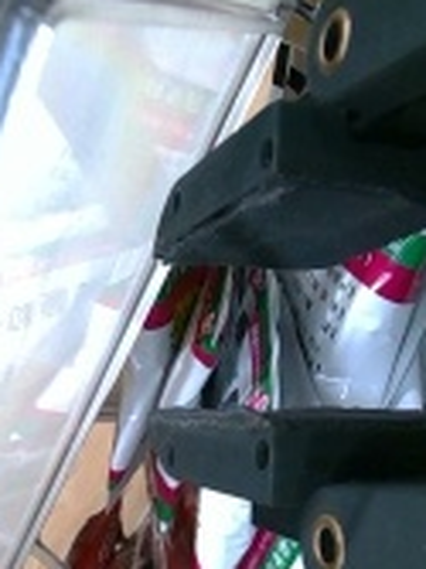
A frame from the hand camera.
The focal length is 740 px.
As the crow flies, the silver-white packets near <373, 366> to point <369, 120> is 7.6 cm.
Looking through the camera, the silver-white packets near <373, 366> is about 14.4 cm away.
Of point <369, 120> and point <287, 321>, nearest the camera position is point <369, 120>.
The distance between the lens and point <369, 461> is 7.6 cm.
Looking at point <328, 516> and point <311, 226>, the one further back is point <311, 226>.
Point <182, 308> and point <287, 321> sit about 2.4 cm from each other.
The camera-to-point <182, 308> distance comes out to 16.3 cm.
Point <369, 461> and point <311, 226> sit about 2.9 cm from each other.
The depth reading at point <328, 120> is 7.8 cm.
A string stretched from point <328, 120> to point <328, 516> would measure 3.9 cm.
